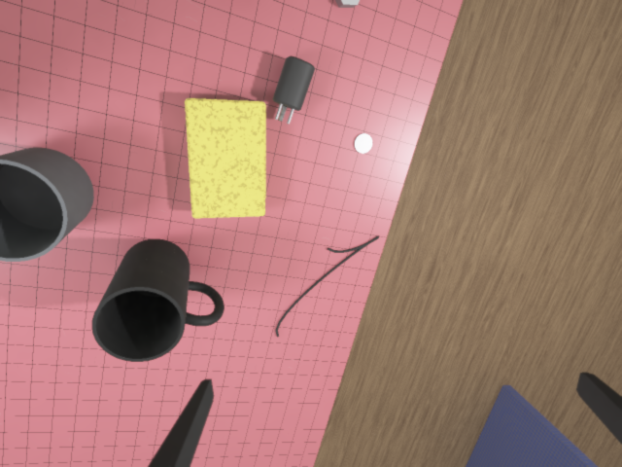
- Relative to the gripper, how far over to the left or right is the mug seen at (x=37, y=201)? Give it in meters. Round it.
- Left: 0.29 meters
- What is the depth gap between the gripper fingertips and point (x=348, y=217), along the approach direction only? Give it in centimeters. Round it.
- 34 centimeters
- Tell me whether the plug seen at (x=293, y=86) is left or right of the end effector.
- Left
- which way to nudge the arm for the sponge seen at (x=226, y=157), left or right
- Left
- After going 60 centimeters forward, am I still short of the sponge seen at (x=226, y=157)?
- No
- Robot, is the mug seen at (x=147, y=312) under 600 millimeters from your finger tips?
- Yes
